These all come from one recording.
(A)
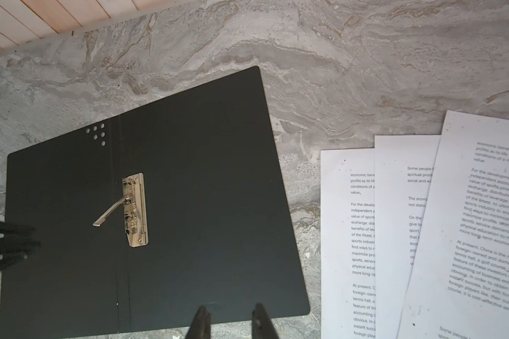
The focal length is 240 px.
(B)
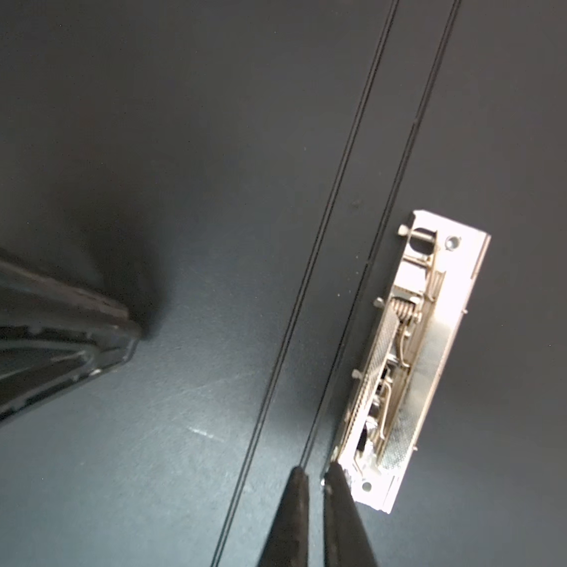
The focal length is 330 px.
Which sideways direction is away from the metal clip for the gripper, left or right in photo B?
left
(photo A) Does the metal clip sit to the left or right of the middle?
left
